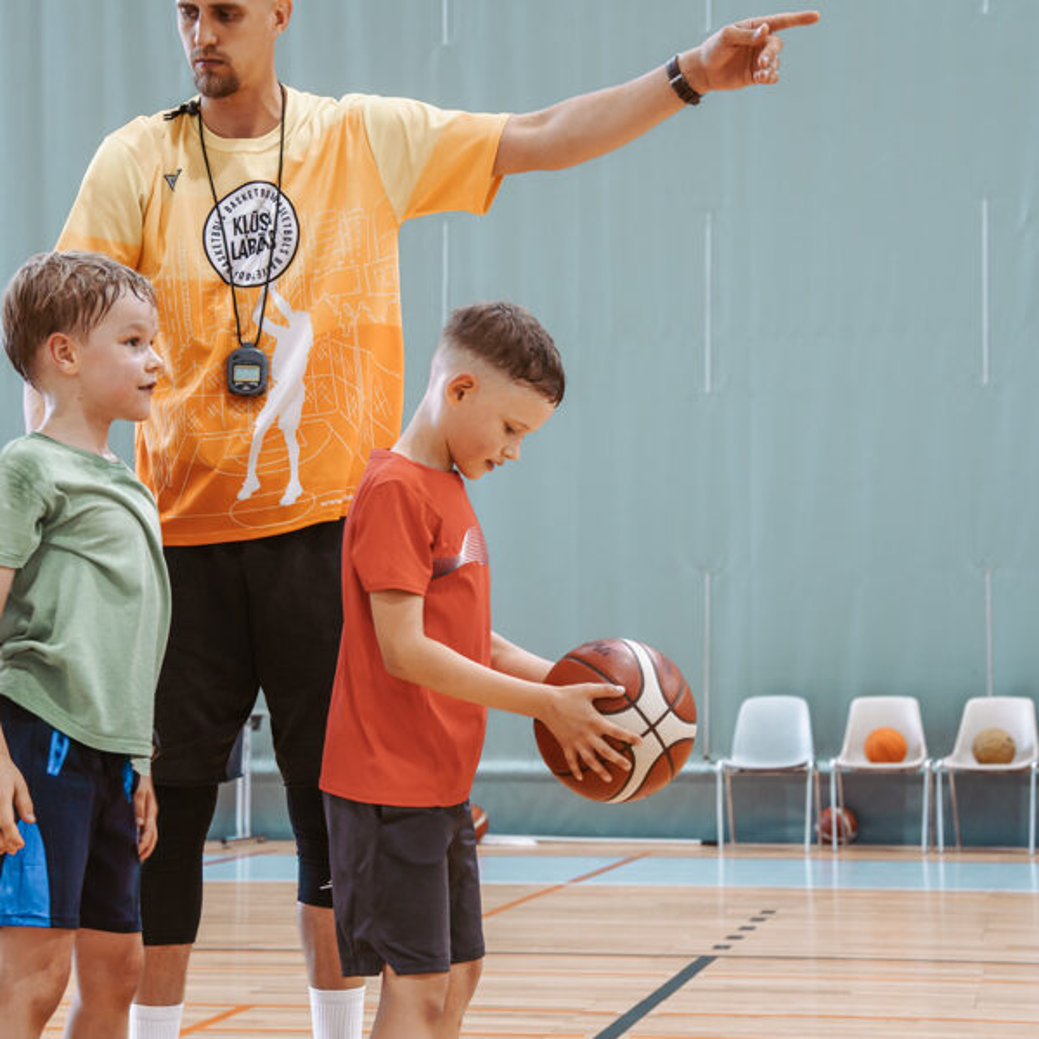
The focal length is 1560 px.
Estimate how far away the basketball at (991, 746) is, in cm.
824.2
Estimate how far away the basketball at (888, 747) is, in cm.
838.3
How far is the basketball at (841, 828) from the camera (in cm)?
857.8
